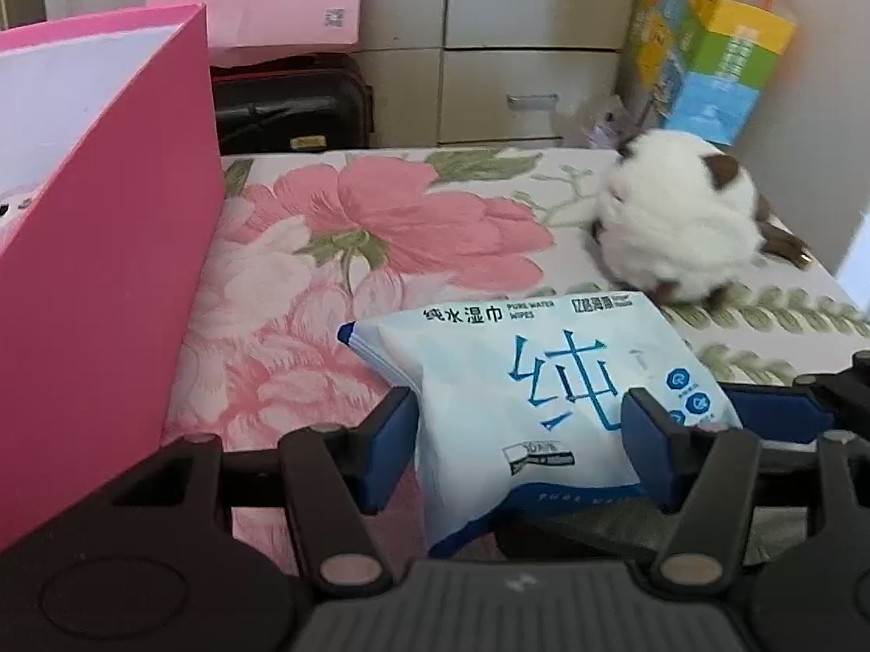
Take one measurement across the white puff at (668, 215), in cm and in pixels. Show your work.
Actual span ~ 7.1 cm
Edge pixels: (611, 171), (738, 268)
Span in the image = sqrt((738 - 611)**2 + (268 - 171)**2) = 160 px
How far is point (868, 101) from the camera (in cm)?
49.7
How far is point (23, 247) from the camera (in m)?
0.09
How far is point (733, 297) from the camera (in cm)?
27.8
